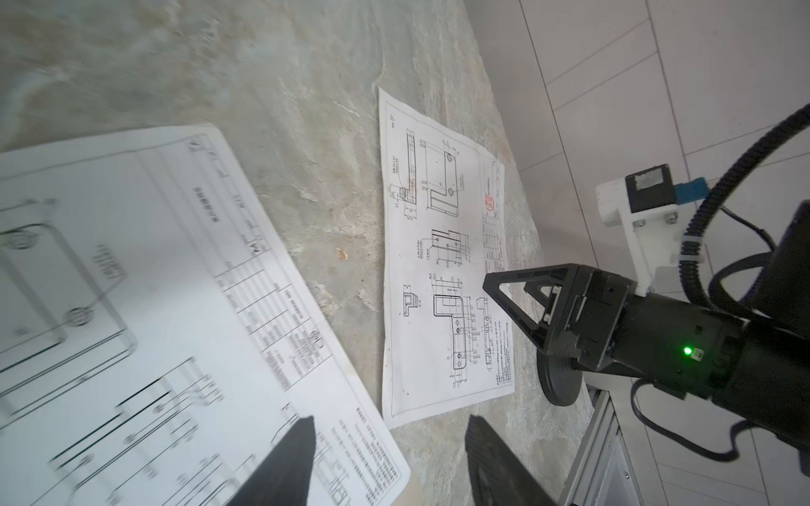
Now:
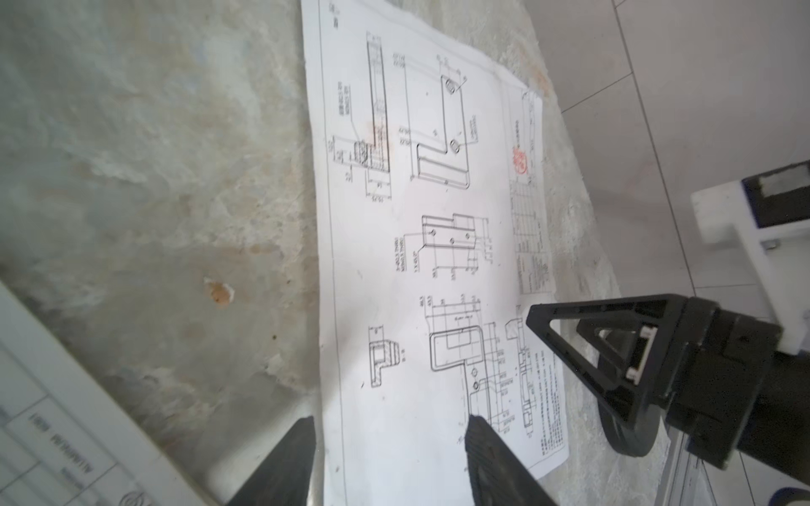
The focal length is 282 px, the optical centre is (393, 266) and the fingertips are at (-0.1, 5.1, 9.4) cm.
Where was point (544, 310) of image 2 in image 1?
[496, 277]
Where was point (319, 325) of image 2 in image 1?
[384, 279]
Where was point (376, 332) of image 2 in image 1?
[407, 287]
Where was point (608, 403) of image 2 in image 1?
[533, 337]
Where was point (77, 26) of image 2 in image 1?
[297, 134]
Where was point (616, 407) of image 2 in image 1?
[537, 339]
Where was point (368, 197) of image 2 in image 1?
[405, 216]
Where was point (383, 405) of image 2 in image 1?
[409, 326]
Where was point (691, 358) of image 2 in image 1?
[579, 305]
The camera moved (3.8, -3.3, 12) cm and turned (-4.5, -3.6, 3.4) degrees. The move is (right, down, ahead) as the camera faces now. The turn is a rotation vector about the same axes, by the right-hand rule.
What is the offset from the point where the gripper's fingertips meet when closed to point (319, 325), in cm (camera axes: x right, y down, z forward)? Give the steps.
Same point in image 1: (384, 279)
Lens distortion: small
Corrected for the turn = (384, 279) rotated by (4.5, 3.6, -3.4) degrees = (402, 257)
Shift in x = 402 − 319 = 83 px
Pixels from centre = 402 − 393 = 9 px
Depth = (focal length × move right − pixels from centre × move ahead) ÷ shift = (282 × 3.8 − 9 × 12) ÷ 83 = (1071.6 − 108) ÷ 83 = 963.6 ÷ 83 = 11.6 cm
Right of the camera = (x − centre x) × depth ÷ focal length = (319 − 393) × 11.6 ÷ 282 = -3.0 cm
Down from the camera = (y − centre y) × depth ÷ focal length = (325 − 266) × 11.6 ÷ 282 = 2.4 cm
Offset = (right, down, depth) − fingertips = (-3.0, 2.4, 11.6) − (-0.1, 5.1, 9.4) = (-2.9, -2.7, 2.2) cm
Would the fingertips close on that exact spot? no
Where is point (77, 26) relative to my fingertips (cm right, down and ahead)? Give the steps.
Same point in image 1: (297, 134)
Lens distortion: small
Corrected for the turn = (297, 134) rotated by (4.5, 3.6, -3.4) degrees = (305, 115)
Shift in x = 305 − 77 = 228 px
Pixels from centre = 305 − 393 = -88 px
Depth = (focal length × move right − pixels from centre × move ahead) ÷ shift = (282 × 3.8 − (-88) × 12) ÷ 228 = (1071.6 − (-1056)) ÷ 228 = 2127.6 ÷ 228 = 9.3 cm
Right of the camera ≈ -10.4 cm
Down from the camera ≈ -7.5 cm
Offset = (right, down, depth) − fingertips = (-10.4, -7.5, 9.3) − (-0.1, 5.1, 9.4) = (-10.3, -12.6, -0.1) cm
Would the fingertips close on that exact spot? no
